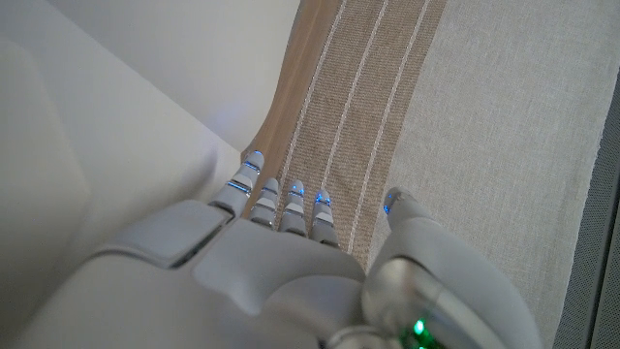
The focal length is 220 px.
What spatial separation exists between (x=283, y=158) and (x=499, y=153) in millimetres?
592

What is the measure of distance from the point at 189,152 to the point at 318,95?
1.544 feet

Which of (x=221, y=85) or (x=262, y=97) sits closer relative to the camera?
(x=221, y=85)

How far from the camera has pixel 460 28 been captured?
2.028 feet

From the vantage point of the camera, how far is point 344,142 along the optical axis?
1.915ft

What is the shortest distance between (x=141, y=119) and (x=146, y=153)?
2.1 centimetres

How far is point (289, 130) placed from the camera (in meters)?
0.52

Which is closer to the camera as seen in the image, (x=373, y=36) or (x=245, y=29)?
(x=245, y=29)

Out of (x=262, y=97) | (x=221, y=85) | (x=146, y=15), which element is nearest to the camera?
(x=146, y=15)

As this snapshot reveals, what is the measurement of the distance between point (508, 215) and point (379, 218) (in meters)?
0.35

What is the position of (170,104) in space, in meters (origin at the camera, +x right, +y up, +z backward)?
(-0.092, 0.046, -0.140)

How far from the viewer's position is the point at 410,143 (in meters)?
0.59

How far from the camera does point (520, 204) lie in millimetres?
589

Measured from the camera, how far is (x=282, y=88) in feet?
1.19

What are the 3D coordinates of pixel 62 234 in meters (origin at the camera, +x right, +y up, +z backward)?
(-0.119, -0.023, -0.103)

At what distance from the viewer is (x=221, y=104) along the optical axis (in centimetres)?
19.3

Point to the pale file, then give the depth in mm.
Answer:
(88,145), 101 mm

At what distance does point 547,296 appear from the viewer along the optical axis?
574 mm
